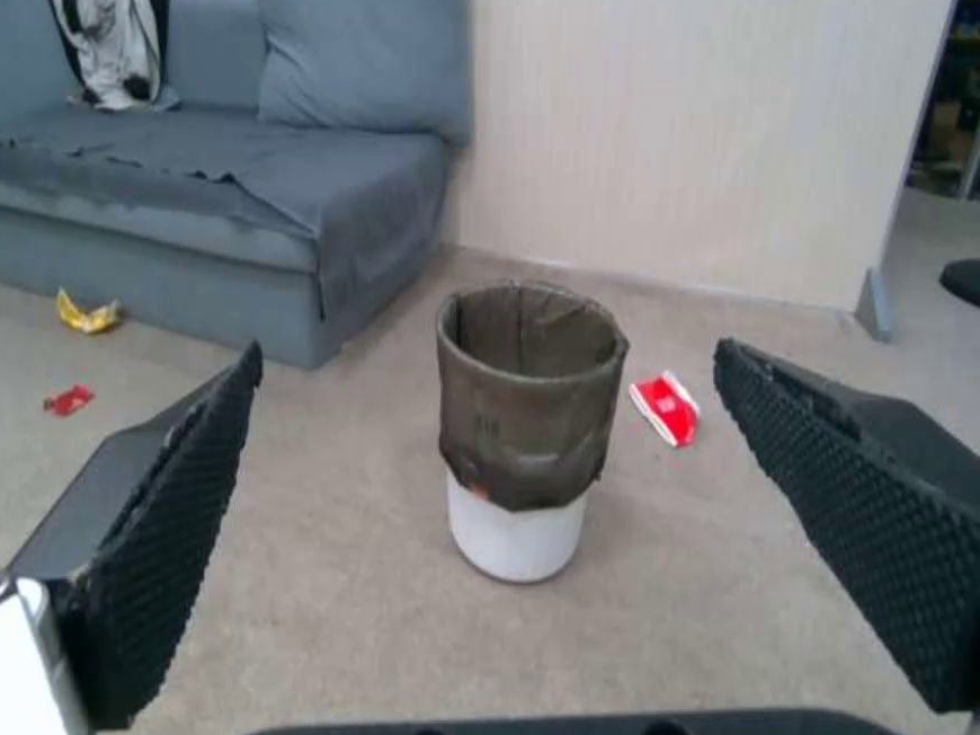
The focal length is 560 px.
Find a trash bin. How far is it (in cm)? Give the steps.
Position in the image: (525, 430)
Endpoints: (439, 433), (609, 433)
Size in pixels = 609 - 439 = 170 px
Real size ~ 22.9 cm
Depth = focal length * real size / size in pixels = 560 * 22.9 / 170 = 75.4 cm
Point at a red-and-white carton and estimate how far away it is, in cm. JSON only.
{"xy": [668, 406], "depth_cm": 112.7}
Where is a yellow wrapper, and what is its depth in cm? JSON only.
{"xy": [83, 315], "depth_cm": 135.5}
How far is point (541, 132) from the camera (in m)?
1.72
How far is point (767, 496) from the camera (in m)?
0.95
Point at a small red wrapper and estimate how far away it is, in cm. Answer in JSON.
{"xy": [68, 398], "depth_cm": 109.2}
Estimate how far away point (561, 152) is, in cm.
171.9
